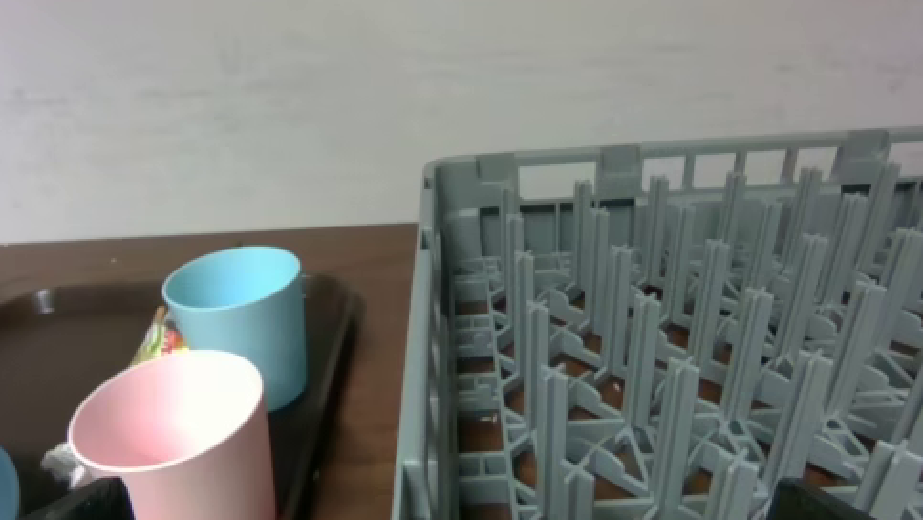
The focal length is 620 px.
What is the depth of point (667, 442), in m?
0.273
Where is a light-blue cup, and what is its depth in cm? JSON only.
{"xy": [232, 278], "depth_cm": 38.0}
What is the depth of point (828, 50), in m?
0.532
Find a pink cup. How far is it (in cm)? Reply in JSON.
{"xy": [167, 431], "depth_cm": 29.1}
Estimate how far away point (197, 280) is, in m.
0.368
